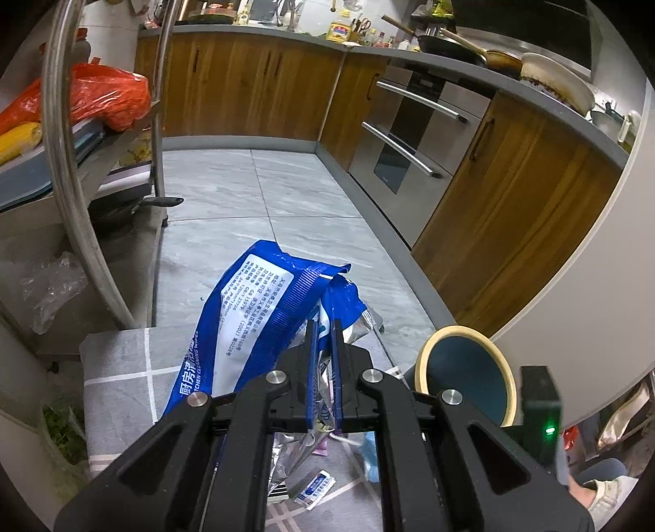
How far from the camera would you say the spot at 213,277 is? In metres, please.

0.703 metres

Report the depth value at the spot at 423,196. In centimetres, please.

78.8 centimetres

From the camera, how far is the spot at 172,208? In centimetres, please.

85.9 centimetres

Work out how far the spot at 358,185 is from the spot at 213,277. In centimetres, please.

80.1 centimetres

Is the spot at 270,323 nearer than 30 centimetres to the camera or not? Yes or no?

yes

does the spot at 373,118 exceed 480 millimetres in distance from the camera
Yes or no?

yes

